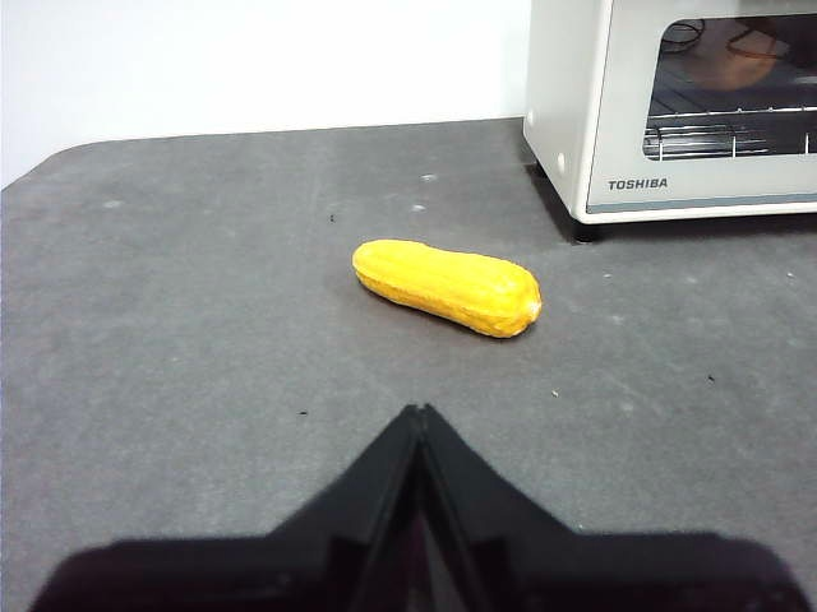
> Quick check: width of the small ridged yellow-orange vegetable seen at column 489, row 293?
Around 0.040 m, I'd say.
